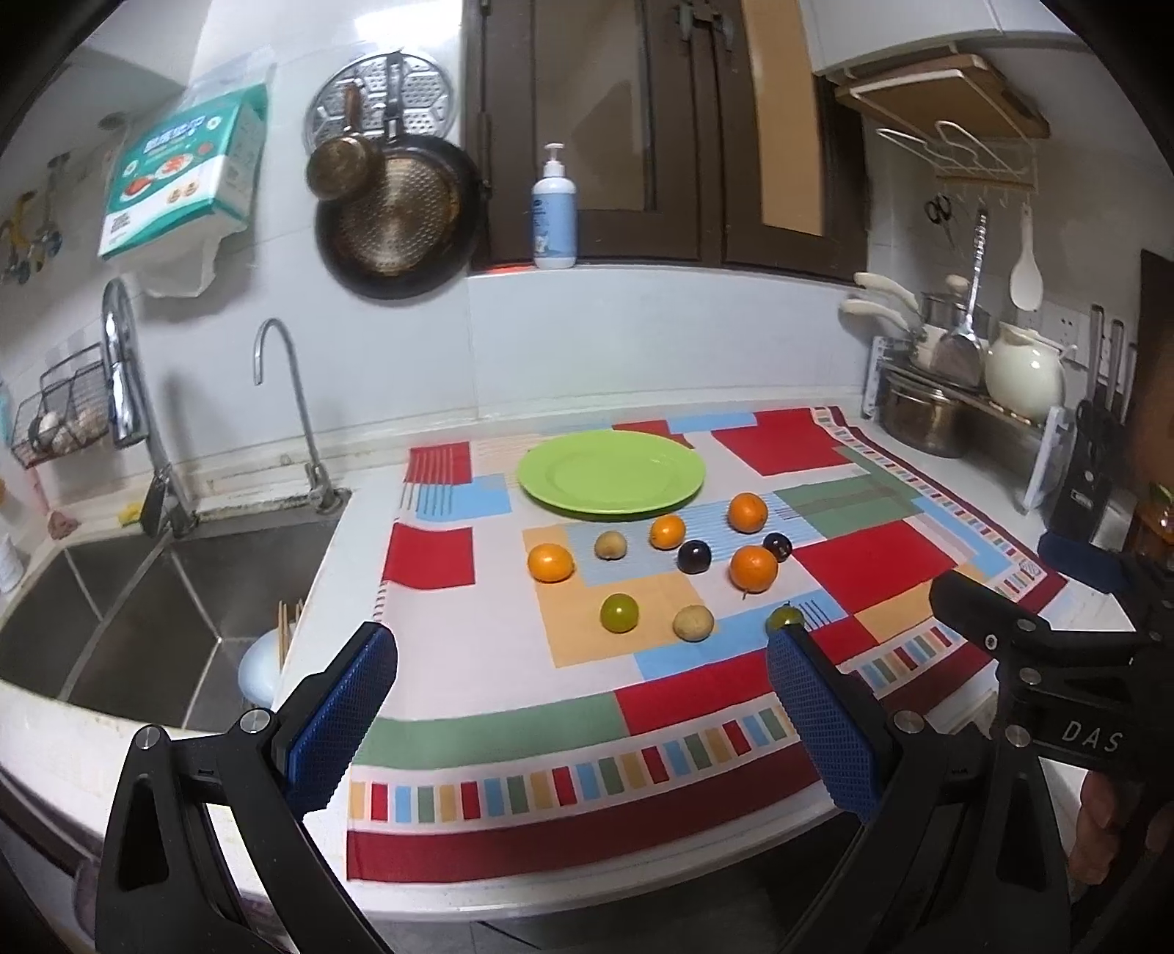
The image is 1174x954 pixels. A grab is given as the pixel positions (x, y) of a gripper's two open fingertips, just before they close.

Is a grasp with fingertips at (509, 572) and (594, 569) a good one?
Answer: Yes

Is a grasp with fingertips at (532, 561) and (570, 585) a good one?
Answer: Yes

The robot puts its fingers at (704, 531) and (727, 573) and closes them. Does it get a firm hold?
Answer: No

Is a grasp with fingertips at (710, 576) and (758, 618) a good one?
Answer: No

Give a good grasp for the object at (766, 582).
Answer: [[726, 563], [773, 601]]

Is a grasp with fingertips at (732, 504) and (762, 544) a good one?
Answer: Yes

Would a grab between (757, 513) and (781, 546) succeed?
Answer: No

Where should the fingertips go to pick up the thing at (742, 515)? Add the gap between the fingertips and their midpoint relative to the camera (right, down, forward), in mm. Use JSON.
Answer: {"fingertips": [[723, 509], [770, 537]], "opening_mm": 64, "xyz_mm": [165, 25, 432]}

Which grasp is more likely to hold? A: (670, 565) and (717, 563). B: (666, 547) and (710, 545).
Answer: A

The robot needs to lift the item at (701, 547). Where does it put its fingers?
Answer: [[660, 565], [726, 561]]

